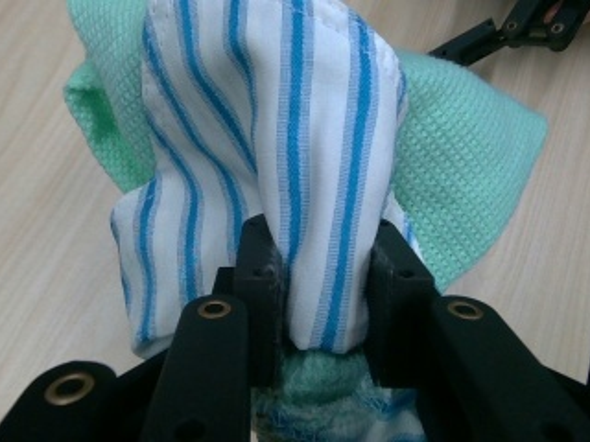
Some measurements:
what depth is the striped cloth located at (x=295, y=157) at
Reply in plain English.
8.5 cm, roughly.
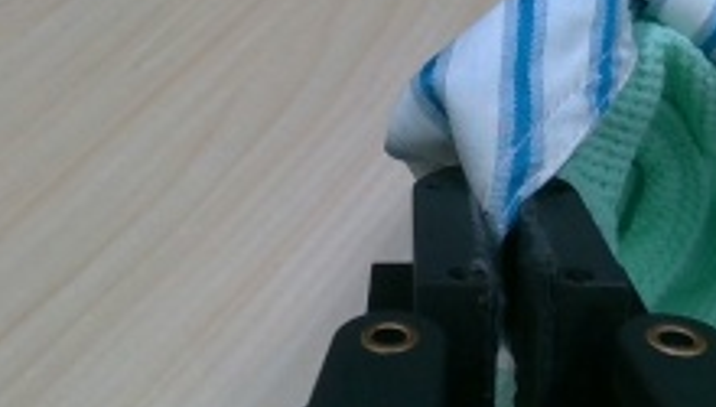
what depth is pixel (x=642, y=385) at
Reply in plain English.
6.3 cm, roughly.
